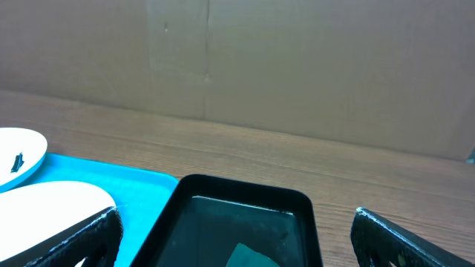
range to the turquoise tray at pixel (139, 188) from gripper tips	0.33 meters.
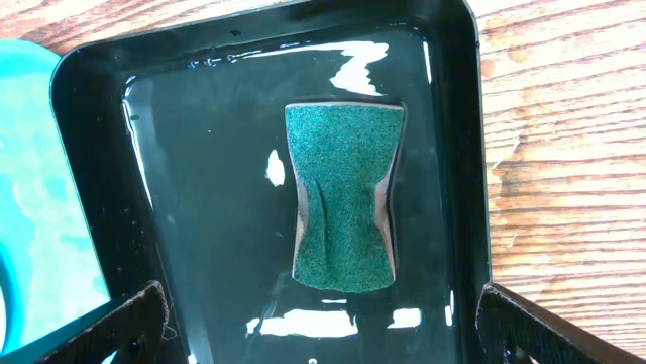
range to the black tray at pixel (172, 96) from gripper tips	0.14 meters.
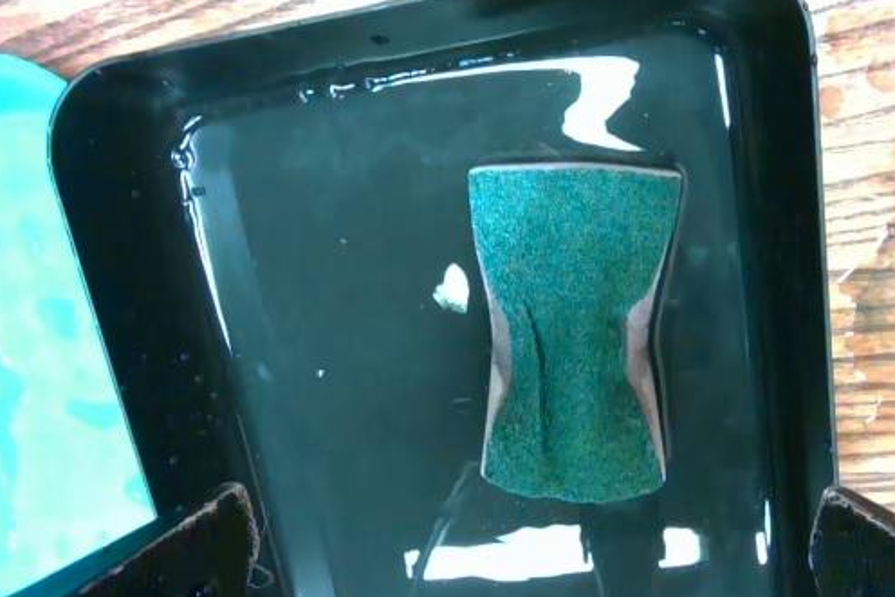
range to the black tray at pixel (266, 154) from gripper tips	0.14 meters.
